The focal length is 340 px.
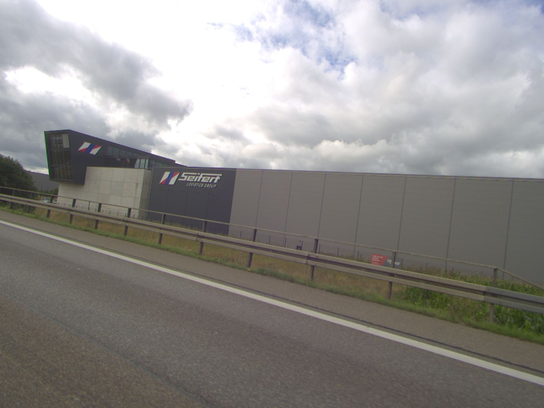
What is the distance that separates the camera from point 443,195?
5308cm

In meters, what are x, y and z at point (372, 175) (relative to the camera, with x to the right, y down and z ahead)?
(17.82, -4.87, 59.63)

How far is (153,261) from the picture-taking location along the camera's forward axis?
8.28 meters

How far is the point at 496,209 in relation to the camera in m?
49.0

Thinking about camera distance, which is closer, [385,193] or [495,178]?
[495,178]

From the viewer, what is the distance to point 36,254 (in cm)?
714

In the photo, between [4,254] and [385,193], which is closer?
[4,254]

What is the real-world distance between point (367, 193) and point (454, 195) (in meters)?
13.6

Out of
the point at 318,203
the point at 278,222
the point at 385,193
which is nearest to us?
the point at 385,193

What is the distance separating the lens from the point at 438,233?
52.8 metres

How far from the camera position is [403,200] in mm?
56300

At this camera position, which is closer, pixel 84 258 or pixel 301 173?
pixel 84 258

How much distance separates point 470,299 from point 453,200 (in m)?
51.3

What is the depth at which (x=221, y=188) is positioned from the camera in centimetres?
7837

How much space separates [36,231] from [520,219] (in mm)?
56351

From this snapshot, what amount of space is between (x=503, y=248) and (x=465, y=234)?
5154 millimetres

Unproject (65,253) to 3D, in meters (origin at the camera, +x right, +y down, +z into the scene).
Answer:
(-4.72, 1.09, 7.67)

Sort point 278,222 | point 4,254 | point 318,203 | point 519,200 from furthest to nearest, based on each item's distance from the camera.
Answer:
1. point 278,222
2. point 318,203
3. point 519,200
4. point 4,254

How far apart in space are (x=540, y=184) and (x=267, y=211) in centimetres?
4563

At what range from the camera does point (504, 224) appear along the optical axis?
1906 inches

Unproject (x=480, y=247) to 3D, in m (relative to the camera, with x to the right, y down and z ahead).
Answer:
(31.05, 6.14, 49.63)

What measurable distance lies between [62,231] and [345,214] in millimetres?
54097

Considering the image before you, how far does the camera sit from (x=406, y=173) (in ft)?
185
